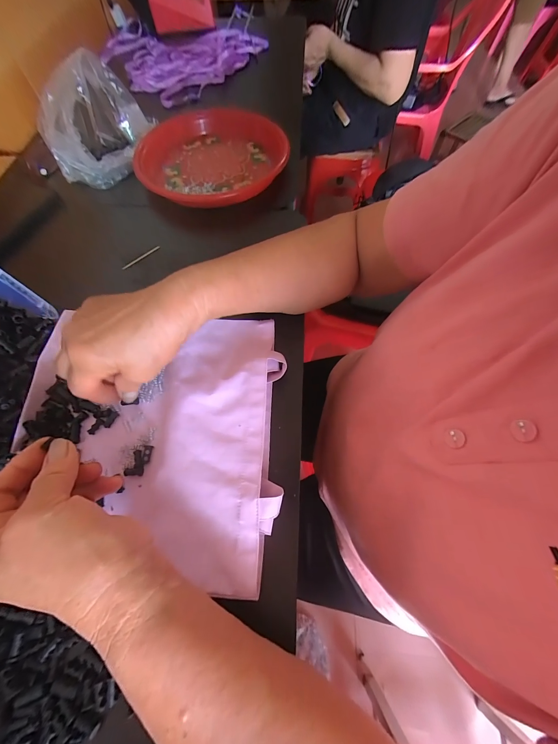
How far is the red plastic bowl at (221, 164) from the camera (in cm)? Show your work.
Endpoints: (133, 158), (289, 157)
Actual span: about 24.7 cm
Apparent span = sqrt((289 - 133)^2 + (158 - 157)^2) = 156 px
Focal length: about 280 px
Distance from the camera = focal length * actual span / apparent span = 280 * 24.7 / 156 = 44.3 cm
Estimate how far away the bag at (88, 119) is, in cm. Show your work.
Endpoints: (53, 72), (127, 176)
Actual span: about 19.0 cm
Apparent span = sqrt((127 - 53)^2 + (176 - 72)^2) = 128 px
Distance from the camera = focal length * actual span / apparent span = 280 * 19.0 / 128 = 41.6 cm
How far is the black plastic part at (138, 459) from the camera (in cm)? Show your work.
Endpoints: (147, 445), (132, 476)
Actual span: about 3.3 cm
Apparent span = sqrt((147 - 132)^2 + (476 - 445)^2) = 34 px
Distance from the camera = focal length * actual span / apparent span = 280 * 3.3 / 34 = 27.2 cm
